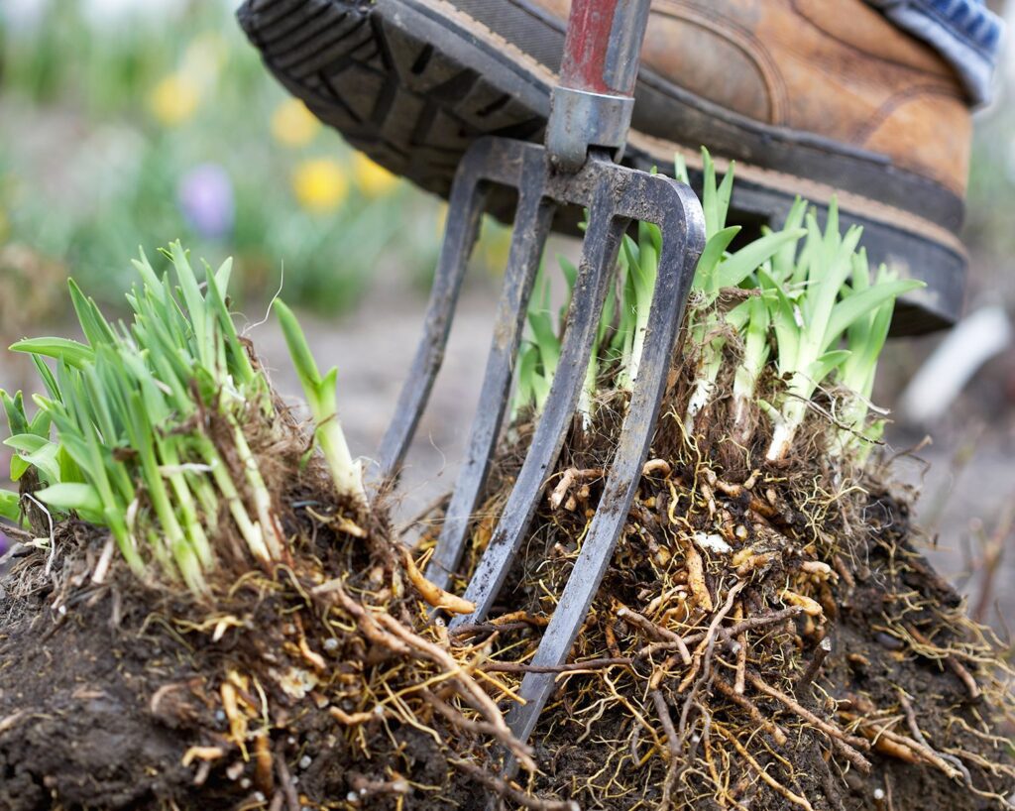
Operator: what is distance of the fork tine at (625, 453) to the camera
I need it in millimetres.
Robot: 599 mm
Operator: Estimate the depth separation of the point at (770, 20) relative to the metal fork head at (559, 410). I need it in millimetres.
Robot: 96 mm
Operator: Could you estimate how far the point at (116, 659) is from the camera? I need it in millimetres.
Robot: 527 mm
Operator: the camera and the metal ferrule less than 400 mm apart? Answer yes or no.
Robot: no
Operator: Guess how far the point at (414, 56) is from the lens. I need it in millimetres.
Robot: 667 mm
